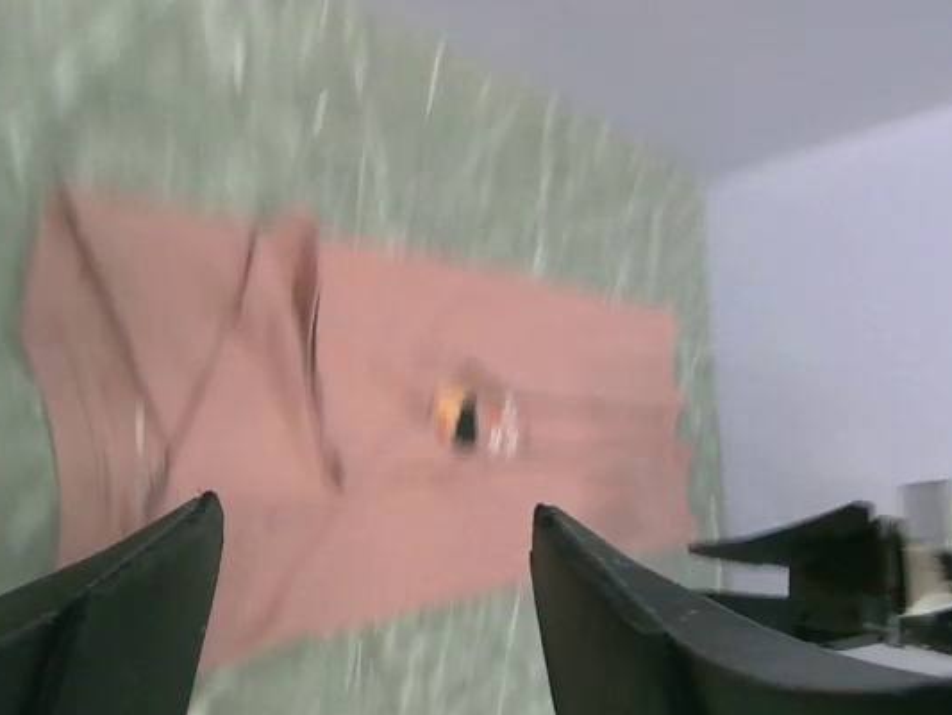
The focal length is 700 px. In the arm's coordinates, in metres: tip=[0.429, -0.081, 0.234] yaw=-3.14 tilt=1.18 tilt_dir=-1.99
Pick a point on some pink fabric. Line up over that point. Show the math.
Pink fabric: at (265, 367)
Where the gripper would land: (35, 512)
Offset right in the image ≈ 0.114 m
Offset up in the image ≈ 0.084 m
Image right, in the arm's axes = (cos(yaw), sin(yaw)) = (cos(-3.14), sin(-3.14)) = (-1.000, -0.002)
Image up, in the arm's axes = (-sin(yaw), cos(yaw)) = (0.002, -1.000)
Move = offset right * image right + offset up * image up = 0.114 * (-1.000, -0.002) + 0.084 * (0.002, -1.000) = (-0.114, -0.084) m
Target = tip + move = (0.429, -0.081) + (-0.114, -0.084) = (0.315, -0.165) m
Length of the move = sqrt((-0.114)^2 + (-0.084)^2) = 0.142 m
Lined up to begin with (within 0.02 m)? 0.142 >= 0.02, so no
